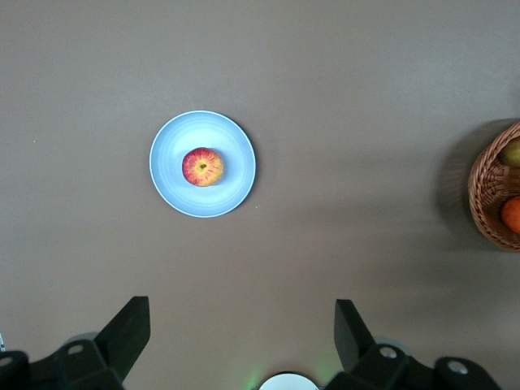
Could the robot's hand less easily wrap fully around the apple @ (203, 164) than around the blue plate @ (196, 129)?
No.
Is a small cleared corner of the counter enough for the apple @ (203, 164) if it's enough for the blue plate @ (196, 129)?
Yes.
